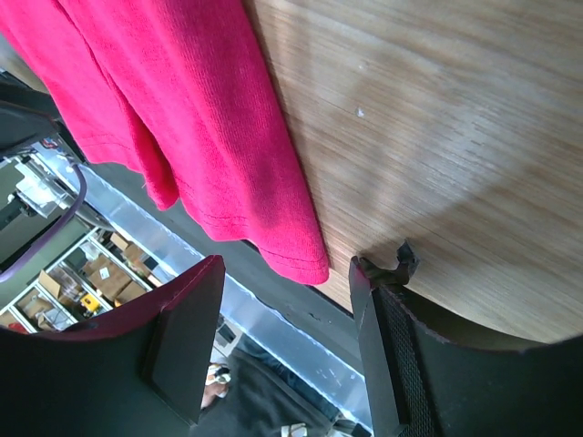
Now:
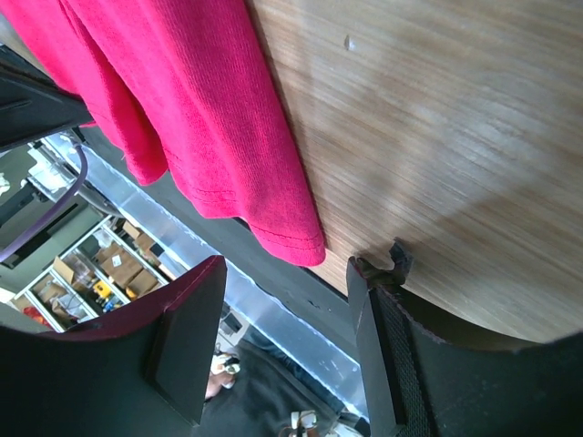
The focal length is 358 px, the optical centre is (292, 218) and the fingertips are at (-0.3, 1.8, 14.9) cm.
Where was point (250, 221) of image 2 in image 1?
[259, 245]
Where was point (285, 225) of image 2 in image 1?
[293, 249]
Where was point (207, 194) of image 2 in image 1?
[218, 220]
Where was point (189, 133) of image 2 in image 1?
[205, 168]
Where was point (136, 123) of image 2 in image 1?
[153, 155]
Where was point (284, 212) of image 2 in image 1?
[294, 238]
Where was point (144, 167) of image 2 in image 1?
[162, 193]
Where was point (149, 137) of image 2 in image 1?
[164, 166]
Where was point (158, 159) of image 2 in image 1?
[172, 187]
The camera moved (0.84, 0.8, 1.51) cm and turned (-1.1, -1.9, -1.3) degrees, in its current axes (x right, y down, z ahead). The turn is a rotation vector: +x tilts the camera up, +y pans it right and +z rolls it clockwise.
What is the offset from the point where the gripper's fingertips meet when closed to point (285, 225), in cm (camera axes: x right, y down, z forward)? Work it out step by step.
In image 1: (293, 249)
Lens distortion: small
Corrected for the turn = (293, 249) rotated by (1.1, 1.9, 1.3) degrees = (304, 242)
Disparity in x = 304 - 285 = 19 px
Pixels from centre = 304 - 292 = 12 px
Depth = (focal length * move right - pixels from centre * move ahead) / disparity = (358 * 0.84 - 12 * 1.51) / 19 = (300.72 - 18.12) / 19 = 282.6 / 19 = 14.9 cm
Right of the camera = (x - centre x) * depth / focal length = (285 - 292) * 14.9 / 358 = -0.3 cm
Down from the camera = (y - centre y) * depth / focal length = (225 - 218) * 14.9 / 358 = 0.3 cm
Offset = (right, down, depth) - fingertips = (-0.3, 0.3, 14.9) - (-0.3, 1.8, 14.9) = (0.0, -1.5, 0.0) cm
Between the fingers? maybe
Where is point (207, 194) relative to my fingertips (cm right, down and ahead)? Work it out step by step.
In image 1: (218, 220)
Lens distortion: small
Corrected for the turn = (218, 220) rotated by (1.1, 1.9, 1.3) degrees = (230, 212)
Disparity in x = 230 - 207 = 23 px
Pixels from centre = 230 - 292 = -62 px
Depth = (focal length * move right - pixels from centre * move ahead) / disparity = (358 * 0.84 - (-62) * 1.51) / 23 = (300.72 - (-93.62)) / 23 = 394.34 / 23 = 17.1 cm
Right of the camera = (x - centre x) * depth / focal length = (207 - 292) * 17.1 / 358 = -4.1 cm
Down from the camera = (y - centre y) * depth / focal length = (194 - 218) * 17.1 / 358 = -1.1 cm
Offset = (right, down, depth) - fingertips = (-4.1, -1.1, 17.1) - (-0.3, 1.8, 14.9) = (-3.8, -2.9, 2.2) cm
Between the fingers? no
